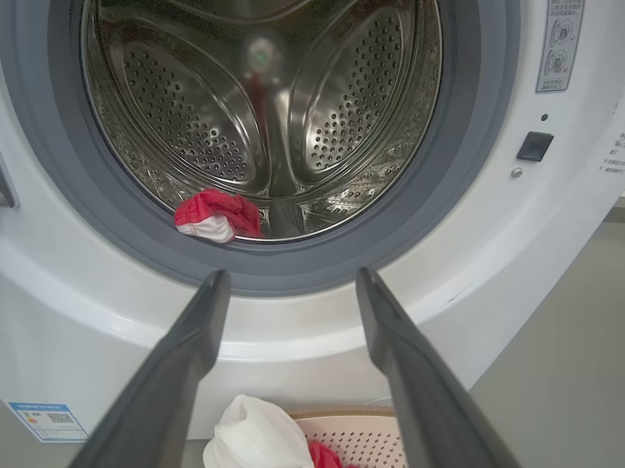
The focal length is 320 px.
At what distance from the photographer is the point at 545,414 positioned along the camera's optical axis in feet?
1.93

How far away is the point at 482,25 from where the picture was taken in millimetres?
209

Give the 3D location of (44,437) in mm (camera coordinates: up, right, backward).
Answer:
(-281, -370, -387)

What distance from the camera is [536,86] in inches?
9.35

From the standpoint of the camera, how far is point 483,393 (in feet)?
1.98

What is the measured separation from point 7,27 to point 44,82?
3.2 centimetres

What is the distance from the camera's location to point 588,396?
2.085ft

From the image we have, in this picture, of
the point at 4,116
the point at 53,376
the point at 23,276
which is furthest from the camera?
the point at 53,376

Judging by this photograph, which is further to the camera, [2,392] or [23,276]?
[2,392]

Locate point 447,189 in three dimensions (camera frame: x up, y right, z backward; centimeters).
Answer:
(3.6, 11.2, -27.2)

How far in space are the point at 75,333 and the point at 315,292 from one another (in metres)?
0.24

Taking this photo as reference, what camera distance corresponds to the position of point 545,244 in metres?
0.30

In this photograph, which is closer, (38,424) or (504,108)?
(504,108)

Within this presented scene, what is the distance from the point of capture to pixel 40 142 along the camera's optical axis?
20.3cm

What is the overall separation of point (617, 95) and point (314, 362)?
347 millimetres

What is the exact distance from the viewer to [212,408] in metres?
0.39

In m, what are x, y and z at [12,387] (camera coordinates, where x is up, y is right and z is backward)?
(-0.174, -0.340, -0.317)

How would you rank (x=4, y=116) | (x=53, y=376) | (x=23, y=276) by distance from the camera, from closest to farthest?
(x=4, y=116)
(x=23, y=276)
(x=53, y=376)

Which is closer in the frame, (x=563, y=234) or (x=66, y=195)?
(x=66, y=195)

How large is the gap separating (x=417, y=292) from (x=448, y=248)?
5.7 centimetres

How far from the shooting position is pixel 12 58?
0.579ft

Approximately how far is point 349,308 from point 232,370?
0.15m

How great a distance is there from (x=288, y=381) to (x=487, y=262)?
255 millimetres
